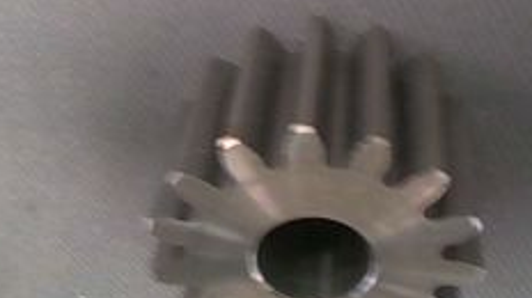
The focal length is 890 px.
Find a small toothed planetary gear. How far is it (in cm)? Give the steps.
Position in the image: (326, 134)
Endpoints: (152, 228), (448, 173)
Apparent size = √((448 − 152)² + (228 − 173)²) = 301 px
Actual size ≈ 3.6 cm
Distance from the camera = focal length × actual size / apparent size = 890 × 3.6 / 301 = 10.6 cm
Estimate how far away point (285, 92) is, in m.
0.11
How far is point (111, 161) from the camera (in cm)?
13.2
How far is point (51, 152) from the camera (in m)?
0.13
